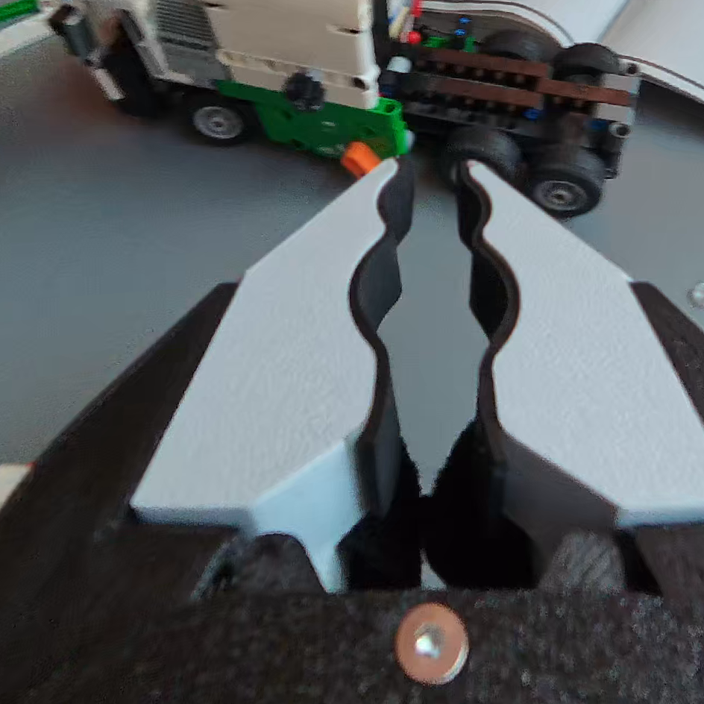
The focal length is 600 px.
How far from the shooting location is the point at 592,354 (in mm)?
80

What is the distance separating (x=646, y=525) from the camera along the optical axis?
2.50 inches

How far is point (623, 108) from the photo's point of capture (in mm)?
191

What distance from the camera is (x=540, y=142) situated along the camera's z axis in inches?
8.37

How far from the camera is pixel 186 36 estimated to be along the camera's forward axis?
0.653 feet

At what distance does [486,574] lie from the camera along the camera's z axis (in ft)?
0.591

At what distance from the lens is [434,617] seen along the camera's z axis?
0.057 meters

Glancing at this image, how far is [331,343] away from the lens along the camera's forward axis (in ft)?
0.286

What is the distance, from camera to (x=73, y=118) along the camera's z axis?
0.272 meters
